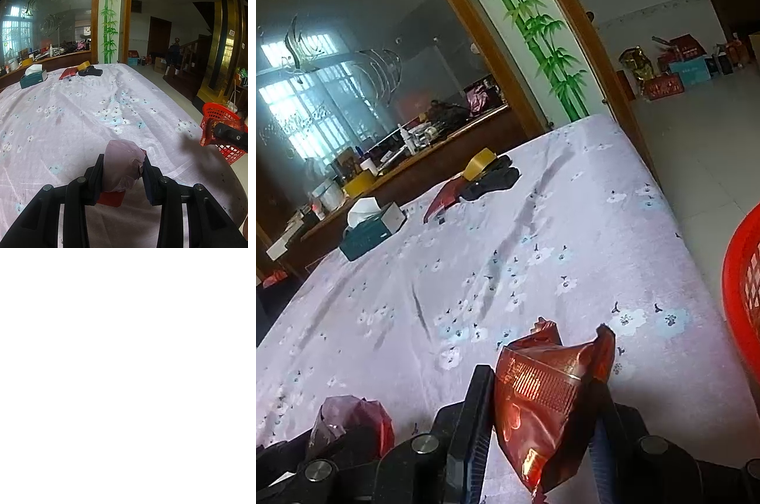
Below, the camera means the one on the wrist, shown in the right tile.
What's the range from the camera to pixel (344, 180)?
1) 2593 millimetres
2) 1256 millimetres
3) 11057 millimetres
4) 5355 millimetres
2

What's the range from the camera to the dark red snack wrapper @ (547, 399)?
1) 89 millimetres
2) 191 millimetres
1

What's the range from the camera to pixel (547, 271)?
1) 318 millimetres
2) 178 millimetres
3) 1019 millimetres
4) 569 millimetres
1

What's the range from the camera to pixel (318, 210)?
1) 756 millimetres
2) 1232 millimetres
2

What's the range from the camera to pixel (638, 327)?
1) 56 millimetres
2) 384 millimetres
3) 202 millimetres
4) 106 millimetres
3

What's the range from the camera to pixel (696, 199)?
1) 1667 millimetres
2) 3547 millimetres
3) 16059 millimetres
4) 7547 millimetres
1

